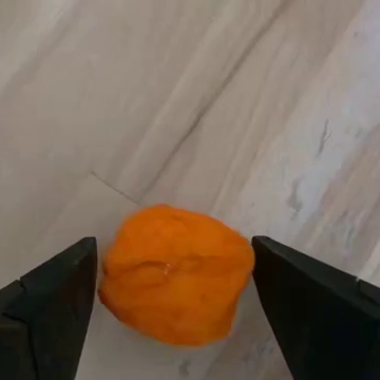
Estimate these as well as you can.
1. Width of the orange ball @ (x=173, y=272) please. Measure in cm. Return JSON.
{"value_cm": 4}
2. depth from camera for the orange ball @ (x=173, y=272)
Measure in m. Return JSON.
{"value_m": 0.08}
